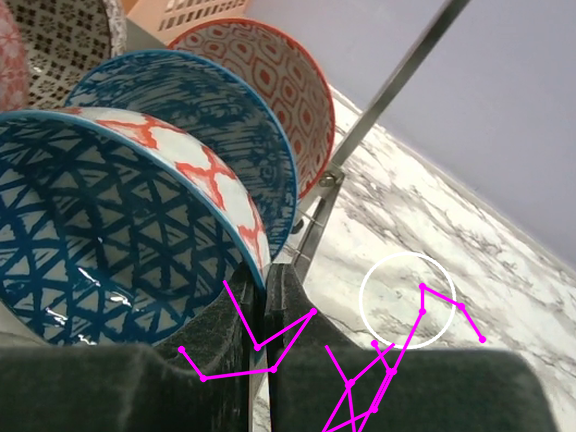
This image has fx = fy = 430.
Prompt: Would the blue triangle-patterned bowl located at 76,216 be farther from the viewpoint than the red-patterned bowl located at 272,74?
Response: no

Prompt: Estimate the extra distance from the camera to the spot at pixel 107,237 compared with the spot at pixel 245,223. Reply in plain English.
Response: From the viewpoint, the spot at pixel 107,237 is farther than the spot at pixel 245,223 by approximately 0.055 m.

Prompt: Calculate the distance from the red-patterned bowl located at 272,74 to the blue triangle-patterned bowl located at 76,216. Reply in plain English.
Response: The actual distance between the red-patterned bowl located at 272,74 and the blue triangle-patterned bowl located at 76,216 is close to 0.143 m.

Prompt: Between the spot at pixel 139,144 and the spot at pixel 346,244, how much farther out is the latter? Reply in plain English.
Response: Relative to the spot at pixel 139,144, the spot at pixel 346,244 is further back by 0.283 m.

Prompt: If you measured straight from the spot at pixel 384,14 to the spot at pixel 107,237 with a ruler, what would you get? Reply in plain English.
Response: The straight-line distance between the spot at pixel 384,14 and the spot at pixel 107,237 is 0.520 m.

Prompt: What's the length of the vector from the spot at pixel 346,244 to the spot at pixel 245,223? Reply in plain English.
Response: Going straight from the spot at pixel 346,244 to the spot at pixel 245,223 covers 0.276 m.

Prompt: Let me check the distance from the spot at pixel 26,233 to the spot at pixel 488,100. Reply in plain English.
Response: Going straight from the spot at pixel 26,233 to the spot at pixel 488,100 covers 0.588 m.

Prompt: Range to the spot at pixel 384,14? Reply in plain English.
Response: The photo places the spot at pixel 384,14 at a depth of 0.570 m.

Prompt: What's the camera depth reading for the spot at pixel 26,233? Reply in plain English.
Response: The distance between the lens and the spot at pixel 26,233 is 0.165 m.

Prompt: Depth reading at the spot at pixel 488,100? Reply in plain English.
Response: From the lens, the spot at pixel 488,100 is about 0.585 m away.

